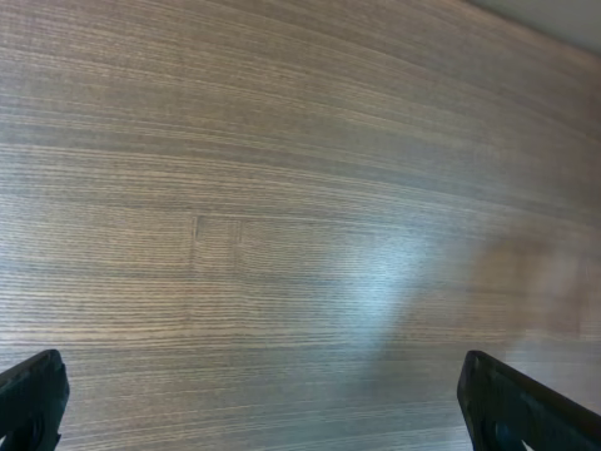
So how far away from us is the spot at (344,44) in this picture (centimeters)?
40.1
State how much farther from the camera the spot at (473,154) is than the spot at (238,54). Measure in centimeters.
11.9
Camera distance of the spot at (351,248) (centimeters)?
38.0
